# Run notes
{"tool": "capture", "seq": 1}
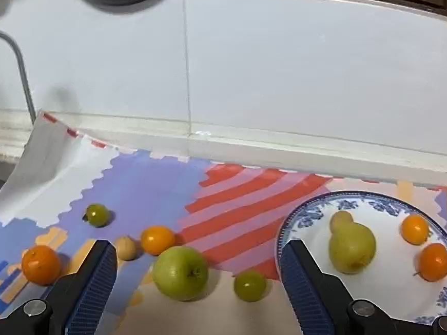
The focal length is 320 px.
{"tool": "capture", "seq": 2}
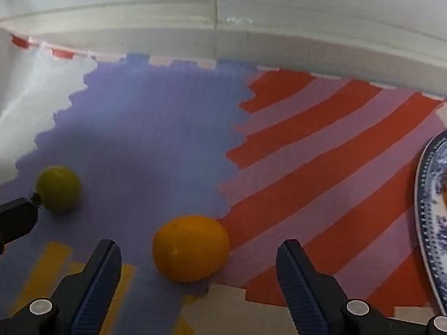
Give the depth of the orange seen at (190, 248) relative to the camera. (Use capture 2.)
The z-distance from the camera to the orange seen at (190, 248) is 13.2 cm.
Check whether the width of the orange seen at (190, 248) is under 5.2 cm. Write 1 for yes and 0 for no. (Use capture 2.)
1
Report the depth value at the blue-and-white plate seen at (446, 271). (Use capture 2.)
Seen from the camera, the blue-and-white plate seen at (446, 271) lies at a depth of 11.9 cm.
